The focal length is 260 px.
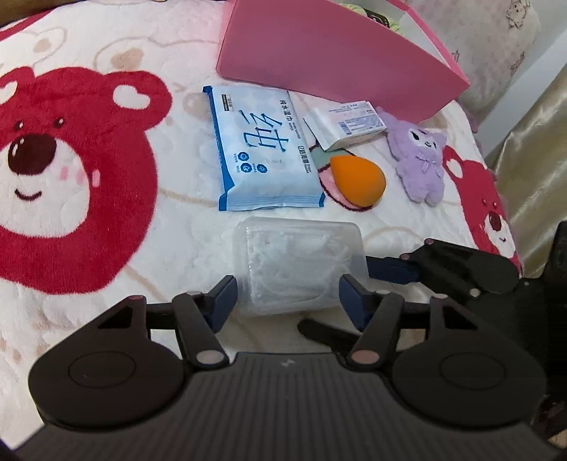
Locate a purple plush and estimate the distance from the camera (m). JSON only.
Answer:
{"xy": [420, 160], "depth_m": 0.252}

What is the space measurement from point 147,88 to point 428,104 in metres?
0.318

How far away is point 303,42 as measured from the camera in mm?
194

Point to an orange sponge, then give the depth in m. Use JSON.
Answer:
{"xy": [358, 181], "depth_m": 0.212}

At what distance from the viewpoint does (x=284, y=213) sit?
0.199 metres

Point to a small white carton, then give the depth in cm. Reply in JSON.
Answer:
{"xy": [349, 124], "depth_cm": 24.0}

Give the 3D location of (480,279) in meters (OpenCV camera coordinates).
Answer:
(0.131, 0.041, 0.141)

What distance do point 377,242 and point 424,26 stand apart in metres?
0.354

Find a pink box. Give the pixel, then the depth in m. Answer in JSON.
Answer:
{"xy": [333, 60], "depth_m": 0.217}

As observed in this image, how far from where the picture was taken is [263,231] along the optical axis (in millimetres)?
150

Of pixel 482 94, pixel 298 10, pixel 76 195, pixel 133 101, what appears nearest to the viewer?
pixel 76 195

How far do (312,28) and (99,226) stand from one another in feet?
0.728

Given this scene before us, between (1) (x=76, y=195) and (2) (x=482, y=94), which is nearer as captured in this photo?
(1) (x=76, y=195)

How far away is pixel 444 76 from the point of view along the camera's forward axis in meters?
0.229

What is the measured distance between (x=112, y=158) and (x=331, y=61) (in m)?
0.209

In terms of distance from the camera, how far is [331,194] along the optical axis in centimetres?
22.4

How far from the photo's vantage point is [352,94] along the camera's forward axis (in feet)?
0.869

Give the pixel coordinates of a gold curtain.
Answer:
(532,142)

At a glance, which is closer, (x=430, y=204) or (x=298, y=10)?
(x=298, y=10)

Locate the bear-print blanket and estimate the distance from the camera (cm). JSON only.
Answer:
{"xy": [89, 170], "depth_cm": 14.8}

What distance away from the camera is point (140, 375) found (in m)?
0.049

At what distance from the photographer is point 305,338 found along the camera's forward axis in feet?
0.536

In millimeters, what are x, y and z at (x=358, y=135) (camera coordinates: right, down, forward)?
(69, -82, 240)
